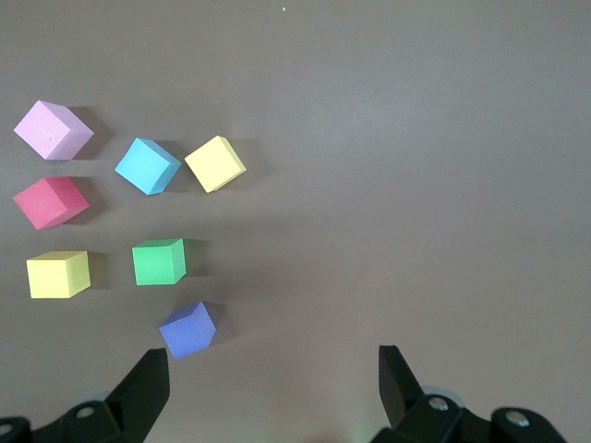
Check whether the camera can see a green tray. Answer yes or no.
no
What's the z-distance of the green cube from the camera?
I'd say 0.547 m.
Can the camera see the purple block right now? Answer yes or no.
yes
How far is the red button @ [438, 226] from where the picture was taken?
I don't see a red button.
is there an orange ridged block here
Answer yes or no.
no
